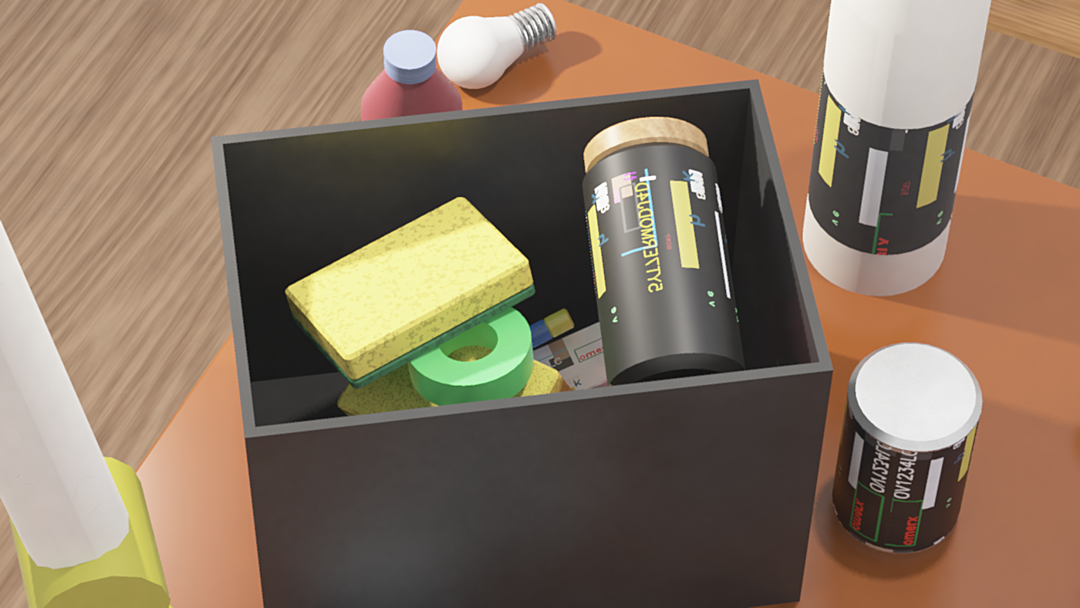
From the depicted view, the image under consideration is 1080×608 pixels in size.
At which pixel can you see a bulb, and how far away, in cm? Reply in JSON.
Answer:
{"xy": [491, 45], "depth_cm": 195.5}

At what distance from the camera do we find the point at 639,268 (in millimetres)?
1606

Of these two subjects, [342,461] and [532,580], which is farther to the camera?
[532,580]

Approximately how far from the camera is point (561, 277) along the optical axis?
1.803 meters

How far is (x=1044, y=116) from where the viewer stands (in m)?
3.211

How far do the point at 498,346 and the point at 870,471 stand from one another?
0.226 m

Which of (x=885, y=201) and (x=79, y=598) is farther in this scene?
(x=885, y=201)

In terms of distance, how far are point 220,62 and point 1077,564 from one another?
165.7 cm

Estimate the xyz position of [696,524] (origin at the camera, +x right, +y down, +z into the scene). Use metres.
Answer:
(0.084, 0.119, 1.673)

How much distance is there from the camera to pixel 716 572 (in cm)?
171.5

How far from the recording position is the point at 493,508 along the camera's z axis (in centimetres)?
163.2

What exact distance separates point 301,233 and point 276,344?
10.2cm

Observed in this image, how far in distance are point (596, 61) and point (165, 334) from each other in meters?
1.116

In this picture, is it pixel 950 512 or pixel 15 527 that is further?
pixel 950 512

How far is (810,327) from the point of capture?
5.238ft

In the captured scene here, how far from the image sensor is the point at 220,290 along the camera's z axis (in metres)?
3.059

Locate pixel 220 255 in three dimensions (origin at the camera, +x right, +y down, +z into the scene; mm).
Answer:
(-318, -48, 3086)

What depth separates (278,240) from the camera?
1.738 m
